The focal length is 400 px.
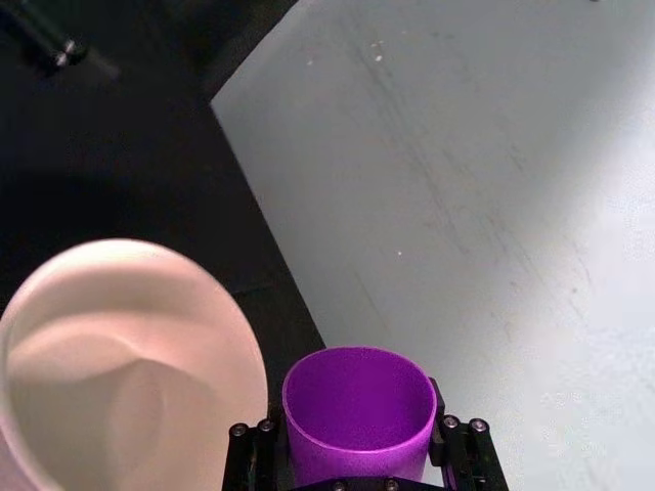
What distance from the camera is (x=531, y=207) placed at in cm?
62.4

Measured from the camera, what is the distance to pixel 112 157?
0.35 meters

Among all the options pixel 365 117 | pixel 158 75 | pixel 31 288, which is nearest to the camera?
pixel 31 288

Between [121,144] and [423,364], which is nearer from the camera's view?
[121,144]

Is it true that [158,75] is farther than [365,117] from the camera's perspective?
No

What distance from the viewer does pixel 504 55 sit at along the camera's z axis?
0.64 meters

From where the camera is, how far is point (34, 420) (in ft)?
0.63

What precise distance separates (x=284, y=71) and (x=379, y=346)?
58.4 cm

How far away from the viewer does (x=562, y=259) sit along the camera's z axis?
0.61 meters

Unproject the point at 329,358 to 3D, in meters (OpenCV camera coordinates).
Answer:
(0.001, 0.045, 0.162)

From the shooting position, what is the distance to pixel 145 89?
0.43m

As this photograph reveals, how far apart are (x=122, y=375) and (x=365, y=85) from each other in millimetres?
662

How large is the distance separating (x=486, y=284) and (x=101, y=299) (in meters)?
0.58

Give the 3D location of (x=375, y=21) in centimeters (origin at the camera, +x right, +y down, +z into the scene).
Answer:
(8.9, -41.3, 73.7)

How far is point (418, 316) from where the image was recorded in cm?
71.1

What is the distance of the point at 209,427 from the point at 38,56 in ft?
0.70

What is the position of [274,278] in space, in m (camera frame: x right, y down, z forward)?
(-0.056, 0.035, 0.433)

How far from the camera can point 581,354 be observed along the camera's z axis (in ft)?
1.96

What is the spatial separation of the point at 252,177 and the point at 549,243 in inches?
22.92

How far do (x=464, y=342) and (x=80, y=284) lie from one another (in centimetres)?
61.2

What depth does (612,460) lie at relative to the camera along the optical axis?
1.918ft

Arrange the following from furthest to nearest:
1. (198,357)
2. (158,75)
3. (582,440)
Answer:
(582,440)
(158,75)
(198,357)

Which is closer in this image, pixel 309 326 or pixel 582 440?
pixel 309 326
